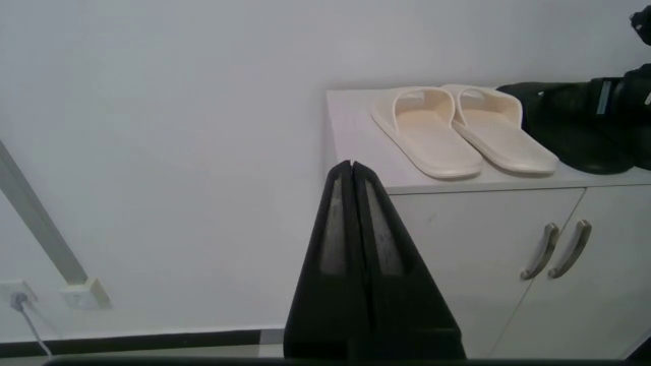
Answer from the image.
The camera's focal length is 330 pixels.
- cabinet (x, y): column 459, row 220
